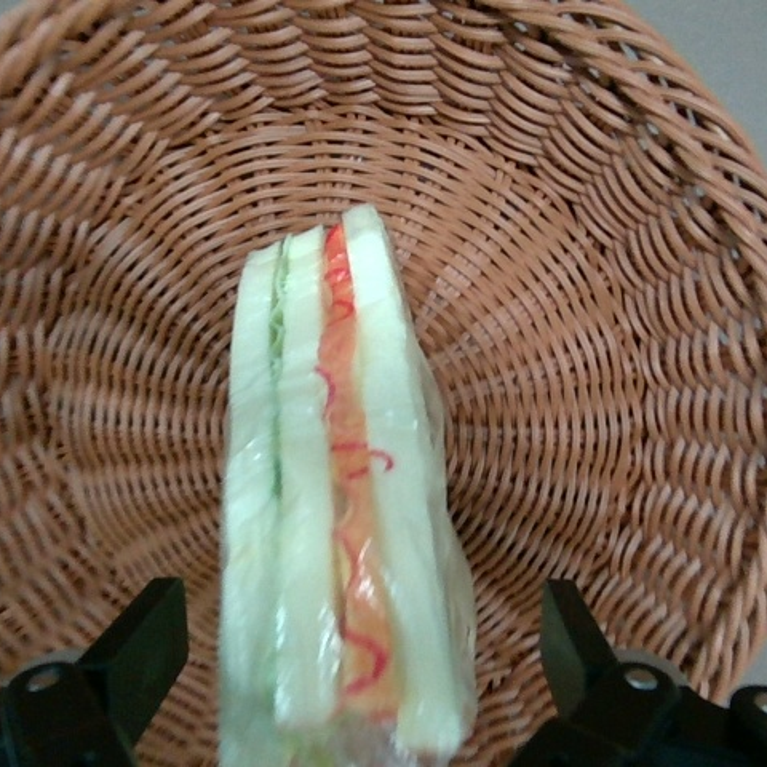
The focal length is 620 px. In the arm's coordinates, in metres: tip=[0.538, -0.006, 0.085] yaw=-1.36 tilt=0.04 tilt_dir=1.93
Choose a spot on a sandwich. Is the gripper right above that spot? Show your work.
Sandwich: pixel (339, 512)
Where the gripper would land: (369, 590)
Offset right in the picture ~ -0.004 m
Offset up in the picture ~ 0.030 m
Picture right, in the arm's axes = (cos(yaw), sin(yaw)) = (cos(-1.36), sin(-1.36)) = (0.209, -0.978)
Picture up, in the arm's axes = (-sin(yaw), cos(yaw)) = (0.978, 0.209)
Move = offset right * picture right + offset up * picture up = -0.004 * (0.209, -0.978) + 0.030 * (0.978, 0.209) = (0.029, 0.010) m
Goal = tip + move = (0.538, -0.006) + (0.029, 0.010) = (0.567, 0.004) m
Length of the move = sqrt(0.029**2 + 0.010**2) = 0.031 m
Lined up (within 0.02 m)? 0.031 >= 0.02, so no
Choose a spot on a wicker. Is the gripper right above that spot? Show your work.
Wicker: pixel (619, 318)
Where the gripper would land: (369, 590)
Offset right in the picture ~ 0.082 m
Offset up in the picture ~ 0.067 m
Picture right, in the arm's axes = (cos(yaw), sin(yaw)) = (cos(-1.36), sin(-1.36)) = (0.209, -0.978)
Picture up, in the arm's axes = (-sin(yaw), cos(yaw)) = (0.978, 0.209)
Move = offset right * picture right + offset up * picture up = 0.082 * (0.209, -0.978) + 0.067 * (0.978, 0.209) = (0.083, -0.066) m
Goal = tip + move = (0.538, -0.006) + (0.083, -0.066) = (0.621, -0.072) m
Length of the move = sqrt(0.083**2 + (-0.066)**2) = 0.106 m
Lined up (within 0.02 m)? 0.106 >= 0.02, so no
